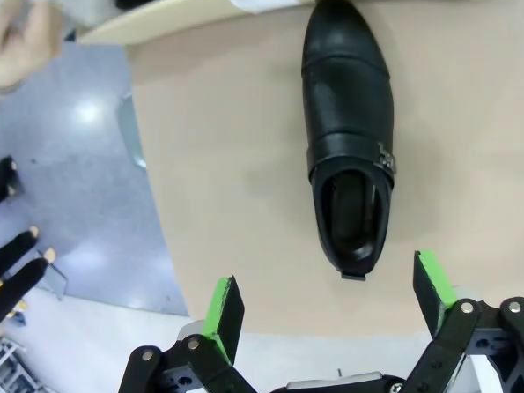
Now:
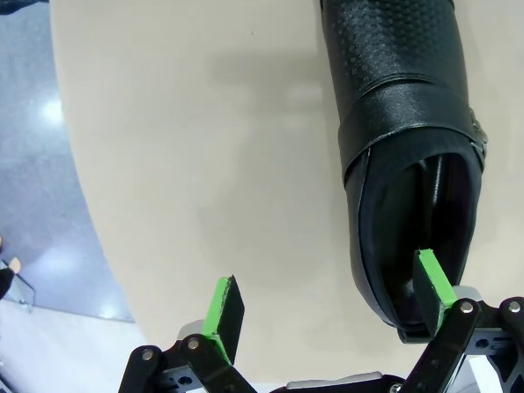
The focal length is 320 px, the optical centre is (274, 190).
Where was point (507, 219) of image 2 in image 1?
[446, 216]
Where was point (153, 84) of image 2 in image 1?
[205, 119]
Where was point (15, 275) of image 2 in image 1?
[49, 265]
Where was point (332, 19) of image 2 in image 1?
[308, 92]
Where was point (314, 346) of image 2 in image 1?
[307, 303]
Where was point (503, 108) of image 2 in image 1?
[435, 137]
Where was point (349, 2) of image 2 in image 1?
[314, 83]
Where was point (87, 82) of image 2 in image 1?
[160, 114]
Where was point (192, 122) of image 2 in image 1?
[229, 144]
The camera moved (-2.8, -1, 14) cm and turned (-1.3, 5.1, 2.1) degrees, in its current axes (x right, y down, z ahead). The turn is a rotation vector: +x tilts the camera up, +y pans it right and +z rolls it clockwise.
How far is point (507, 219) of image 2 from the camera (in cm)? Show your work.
In image 1: (446, 216)
Lens distortion: too large to triangulate
Depth by eye: about 23.0 cm
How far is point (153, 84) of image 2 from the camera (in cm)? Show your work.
In image 1: (205, 119)
Lens distortion: too large to triangulate
Depth by eye: about 21.3 cm
